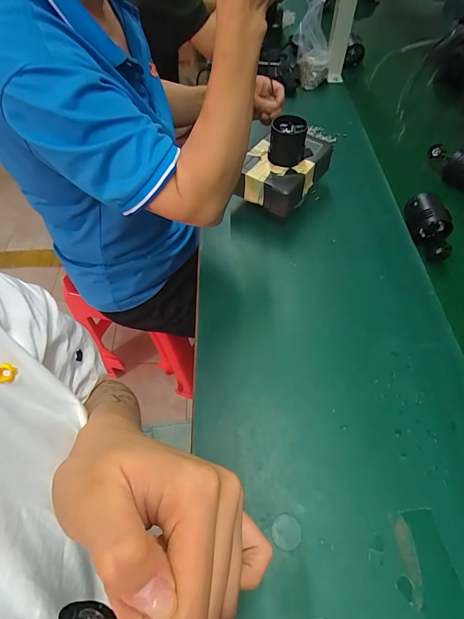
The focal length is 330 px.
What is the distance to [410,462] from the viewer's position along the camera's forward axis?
360 millimetres

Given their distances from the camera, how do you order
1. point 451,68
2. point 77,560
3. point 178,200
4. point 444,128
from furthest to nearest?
1. point 444,128
2. point 451,68
3. point 178,200
4. point 77,560

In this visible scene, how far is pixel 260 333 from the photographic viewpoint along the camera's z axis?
45.8cm

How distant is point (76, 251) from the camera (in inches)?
24.15

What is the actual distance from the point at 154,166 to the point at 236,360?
0.26 metres

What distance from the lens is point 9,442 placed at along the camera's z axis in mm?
203

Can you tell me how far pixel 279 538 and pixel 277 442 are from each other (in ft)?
0.30

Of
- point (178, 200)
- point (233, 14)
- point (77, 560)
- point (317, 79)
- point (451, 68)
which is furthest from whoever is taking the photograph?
point (451, 68)

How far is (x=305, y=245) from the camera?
1.768 ft

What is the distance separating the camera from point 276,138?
50.9 centimetres

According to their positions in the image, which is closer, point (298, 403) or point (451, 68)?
point (298, 403)

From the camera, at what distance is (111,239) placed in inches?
23.19

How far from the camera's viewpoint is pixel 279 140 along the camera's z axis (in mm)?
512

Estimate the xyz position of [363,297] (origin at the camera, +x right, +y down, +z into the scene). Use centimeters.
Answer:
(19.5, -1.8, 48.8)

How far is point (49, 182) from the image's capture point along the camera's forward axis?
492mm

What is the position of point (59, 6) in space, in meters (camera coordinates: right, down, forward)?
(-0.191, -0.336, 0.368)

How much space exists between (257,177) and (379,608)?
0.53 m

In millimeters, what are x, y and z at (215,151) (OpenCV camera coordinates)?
(-20, -192, 402)

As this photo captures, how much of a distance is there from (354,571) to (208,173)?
0.45m

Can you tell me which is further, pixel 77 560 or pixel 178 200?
pixel 178 200

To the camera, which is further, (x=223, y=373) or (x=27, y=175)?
(x=27, y=175)

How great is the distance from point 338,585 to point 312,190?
55.6 centimetres

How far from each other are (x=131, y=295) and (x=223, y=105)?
418 mm
